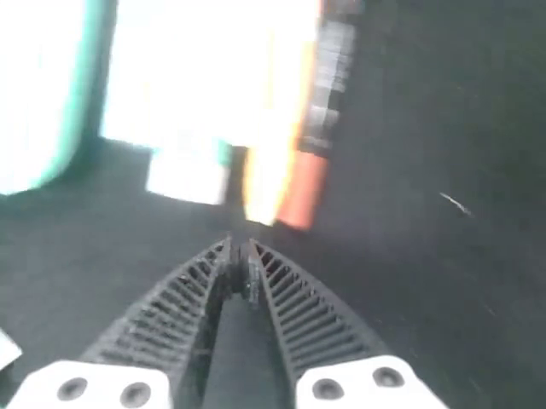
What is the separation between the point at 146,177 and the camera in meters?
0.142

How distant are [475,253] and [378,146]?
0.174 feet

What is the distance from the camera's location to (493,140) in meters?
0.147

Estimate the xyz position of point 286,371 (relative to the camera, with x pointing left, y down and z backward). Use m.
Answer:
(-0.004, 0.036, -0.081)

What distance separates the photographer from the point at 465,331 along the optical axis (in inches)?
5.58

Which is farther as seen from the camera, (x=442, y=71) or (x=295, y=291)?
(x=442, y=71)

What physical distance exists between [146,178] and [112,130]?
0.070 ft

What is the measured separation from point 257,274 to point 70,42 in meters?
0.108

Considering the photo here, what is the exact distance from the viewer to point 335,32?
14.9cm

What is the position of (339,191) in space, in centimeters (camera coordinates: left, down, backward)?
(-2.7, -0.3, -14.4)

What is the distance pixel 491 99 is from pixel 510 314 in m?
0.081

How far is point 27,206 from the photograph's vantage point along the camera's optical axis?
0.140 metres

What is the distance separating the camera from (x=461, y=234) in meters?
0.144

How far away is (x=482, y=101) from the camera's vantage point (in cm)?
14.8

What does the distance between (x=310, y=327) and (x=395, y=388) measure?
23 mm

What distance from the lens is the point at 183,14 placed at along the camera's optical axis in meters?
0.145

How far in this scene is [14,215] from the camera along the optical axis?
14.0 cm

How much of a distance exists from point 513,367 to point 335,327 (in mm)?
95

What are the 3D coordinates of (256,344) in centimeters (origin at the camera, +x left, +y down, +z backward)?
(0.4, 5.2, -13.8)
